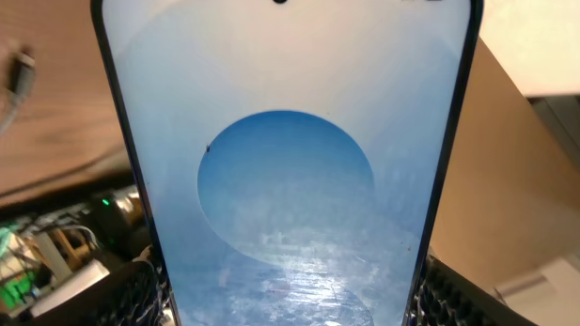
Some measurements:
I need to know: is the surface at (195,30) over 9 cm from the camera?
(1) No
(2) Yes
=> 1
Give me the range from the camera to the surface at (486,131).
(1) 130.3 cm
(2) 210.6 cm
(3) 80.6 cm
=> 3
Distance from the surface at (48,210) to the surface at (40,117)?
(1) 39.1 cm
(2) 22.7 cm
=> 2
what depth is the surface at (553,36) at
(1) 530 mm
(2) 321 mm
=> 1
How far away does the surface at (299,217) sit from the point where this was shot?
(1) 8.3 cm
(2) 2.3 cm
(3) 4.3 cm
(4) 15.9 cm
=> 1
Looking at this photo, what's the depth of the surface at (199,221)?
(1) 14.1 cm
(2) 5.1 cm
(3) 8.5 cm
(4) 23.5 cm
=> 3
